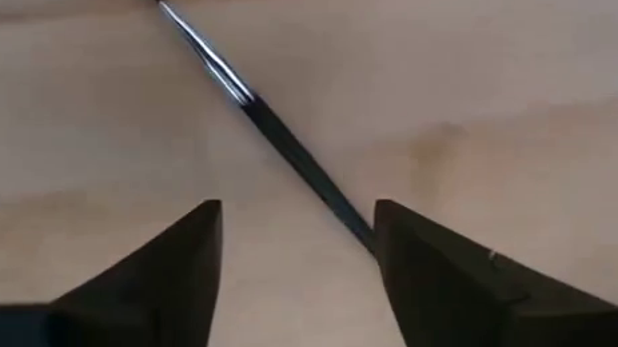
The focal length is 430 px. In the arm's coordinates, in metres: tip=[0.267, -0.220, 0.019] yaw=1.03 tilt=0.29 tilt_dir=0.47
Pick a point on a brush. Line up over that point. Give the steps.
Brush: pixel (230, 90)
Where the gripper would land: (268, 159)
Gap right in the image ≈ -0.012 m
Gap up in the image ≈ 0.024 m
Image right, in the arm's axes = (cos(yaw), sin(yaw)) = (cos(1.03), sin(1.03)) = (0.515, 0.857)
Image up, in the arm's axes = (-sin(yaw), cos(yaw)) = (-0.857, 0.515)
Move = gap right × image right + gap up × image up = -0.012 × (0.515, 0.857) + 0.024 × (-0.857, 0.515) = (-0.027, 0.002) m
Goal = tip + move = (0.267, -0.220) + (-0.027, 0.002) = (0.240, -0.218) m
Length of the move = √((-0.027)² + 0.002²) = 0.027 m
Lined up before the move (within 0.02 m)? 0.027 ≥ 0.02, so no
